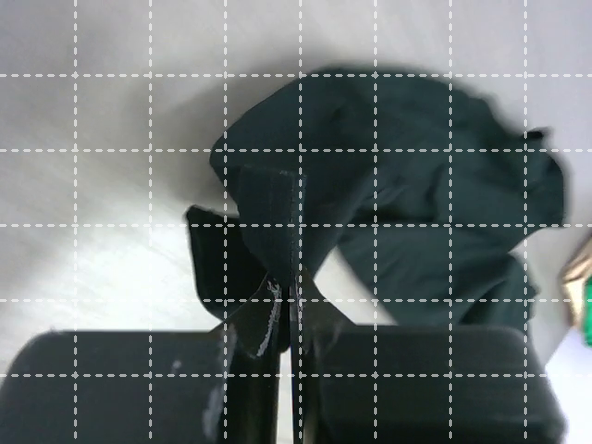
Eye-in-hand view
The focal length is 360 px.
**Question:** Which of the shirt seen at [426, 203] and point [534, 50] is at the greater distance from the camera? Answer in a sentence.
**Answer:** Point [534, 50] is further.

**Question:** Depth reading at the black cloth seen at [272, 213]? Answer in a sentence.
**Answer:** That's 123 mm.

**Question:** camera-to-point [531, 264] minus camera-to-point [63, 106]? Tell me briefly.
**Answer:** 377 mm.

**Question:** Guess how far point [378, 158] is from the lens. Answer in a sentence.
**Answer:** It's 269 mm away.

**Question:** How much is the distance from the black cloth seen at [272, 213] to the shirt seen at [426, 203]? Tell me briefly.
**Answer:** ~244 mm

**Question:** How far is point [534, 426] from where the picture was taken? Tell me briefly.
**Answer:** Depth: 29 mm.

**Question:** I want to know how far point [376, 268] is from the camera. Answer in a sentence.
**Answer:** It's roughly 338 mm from the lens.

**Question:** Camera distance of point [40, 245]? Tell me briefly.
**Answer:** 201 mm or so.

